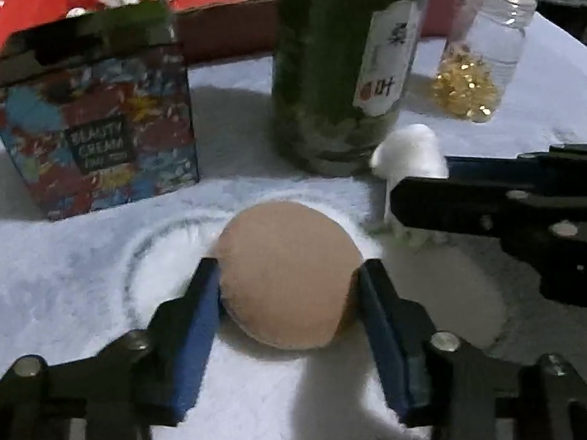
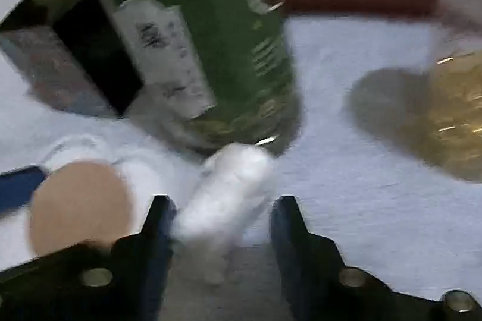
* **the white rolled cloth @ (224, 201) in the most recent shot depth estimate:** 4.3 inches.
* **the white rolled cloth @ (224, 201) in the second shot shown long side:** 1.6 inches.
